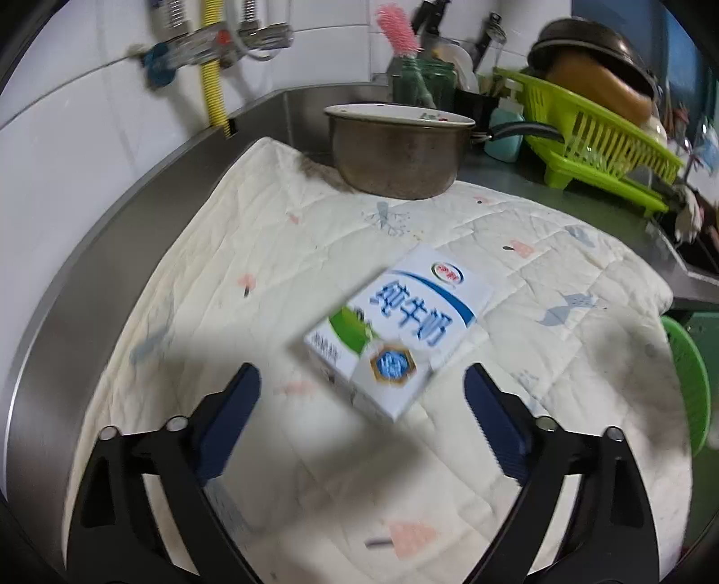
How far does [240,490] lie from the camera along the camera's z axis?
12.2 cm

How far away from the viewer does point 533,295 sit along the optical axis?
0.21m

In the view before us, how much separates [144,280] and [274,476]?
6.24 inches

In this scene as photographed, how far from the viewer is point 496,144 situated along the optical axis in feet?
1.36

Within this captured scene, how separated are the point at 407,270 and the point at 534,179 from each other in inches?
15.35

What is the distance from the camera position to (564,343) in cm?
17.9

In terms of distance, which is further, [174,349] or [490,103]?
[490,103]

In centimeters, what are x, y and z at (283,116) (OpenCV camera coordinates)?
(-12.4, -27.6, 36.4)

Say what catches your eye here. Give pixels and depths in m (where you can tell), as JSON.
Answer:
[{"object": "metal pot", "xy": [396, 153], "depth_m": 0.266}, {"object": "green dish rack", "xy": [598, 130]}, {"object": "quilted cloth", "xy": [270, 252], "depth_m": 0.253}, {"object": "basket", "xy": [688, 382]}]

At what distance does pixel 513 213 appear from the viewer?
11.64 inches

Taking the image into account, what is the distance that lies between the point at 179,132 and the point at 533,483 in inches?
12.76

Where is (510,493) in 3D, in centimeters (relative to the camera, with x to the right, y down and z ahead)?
(9.0, 12.3, 11.5)

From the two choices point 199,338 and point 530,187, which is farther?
point 530,187

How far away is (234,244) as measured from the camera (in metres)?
0.24

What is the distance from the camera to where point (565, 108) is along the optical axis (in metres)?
0.26

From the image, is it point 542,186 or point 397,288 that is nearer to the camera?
point 397,288

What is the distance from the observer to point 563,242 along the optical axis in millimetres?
260

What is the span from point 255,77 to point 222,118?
0.14 meters
